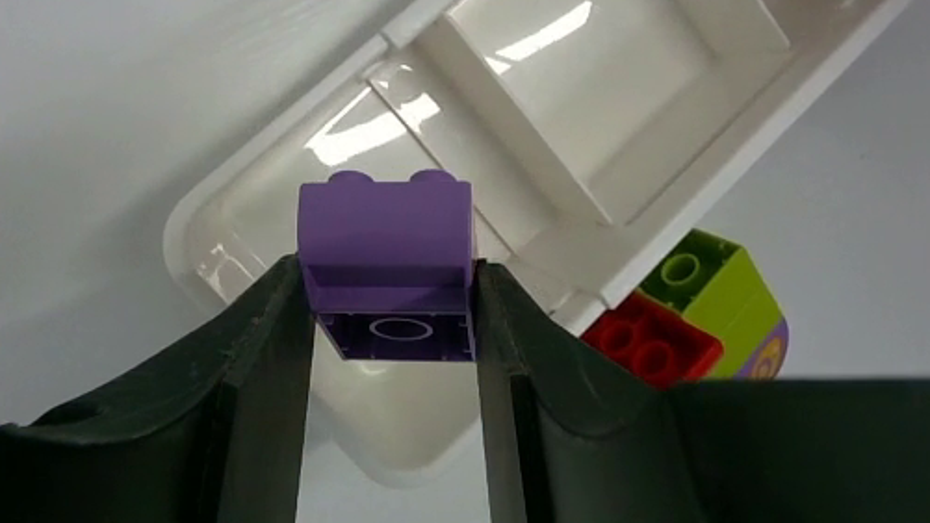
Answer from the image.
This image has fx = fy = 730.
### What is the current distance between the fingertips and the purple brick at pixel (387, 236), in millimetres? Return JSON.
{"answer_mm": 19}

